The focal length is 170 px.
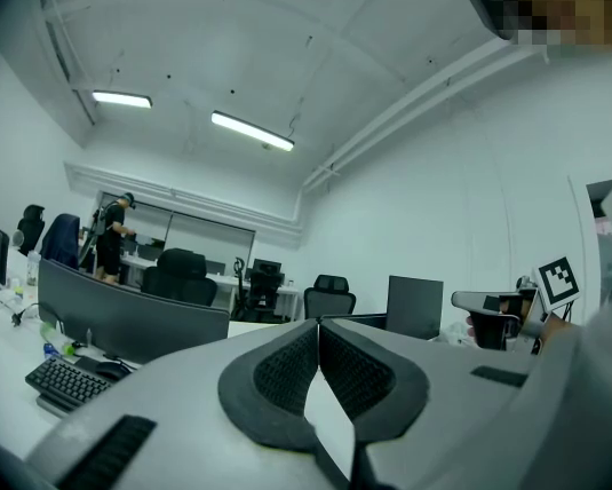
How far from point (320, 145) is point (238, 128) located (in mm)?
1449

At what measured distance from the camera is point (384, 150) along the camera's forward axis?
6.536 feet

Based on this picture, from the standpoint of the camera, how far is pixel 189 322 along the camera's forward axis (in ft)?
1.571

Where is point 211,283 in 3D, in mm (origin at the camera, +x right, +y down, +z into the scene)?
(-665, 272, 1128)

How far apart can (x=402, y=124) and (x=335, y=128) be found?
120.7cm

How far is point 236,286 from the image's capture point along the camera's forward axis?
2789 millimetres

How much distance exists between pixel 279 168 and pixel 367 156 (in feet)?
6.658

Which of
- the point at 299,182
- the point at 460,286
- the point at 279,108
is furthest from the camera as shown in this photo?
the point at 299,182

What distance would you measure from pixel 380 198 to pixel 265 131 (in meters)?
1.713

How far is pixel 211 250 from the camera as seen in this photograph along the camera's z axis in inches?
128.47

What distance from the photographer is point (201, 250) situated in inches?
125.55

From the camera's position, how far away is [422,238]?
4.486 ft

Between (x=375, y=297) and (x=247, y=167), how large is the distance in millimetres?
3342

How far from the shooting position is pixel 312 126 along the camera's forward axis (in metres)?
2.380

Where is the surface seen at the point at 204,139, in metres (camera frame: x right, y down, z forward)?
(-2.033, -2.047, 2.802)

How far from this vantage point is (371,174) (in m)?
2.180

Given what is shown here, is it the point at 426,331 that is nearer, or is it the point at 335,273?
the point at 426,331

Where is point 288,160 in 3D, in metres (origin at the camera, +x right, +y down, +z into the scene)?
(-0.367, -1.721, 3.301)

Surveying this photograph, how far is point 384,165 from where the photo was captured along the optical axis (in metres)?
1.957

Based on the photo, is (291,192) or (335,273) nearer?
(335,273)

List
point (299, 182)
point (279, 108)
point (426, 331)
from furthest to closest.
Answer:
point (299, 182) > point (279, 108) > point (426, 331)

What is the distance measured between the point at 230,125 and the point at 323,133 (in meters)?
1.434

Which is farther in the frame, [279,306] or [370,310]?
[279,306]
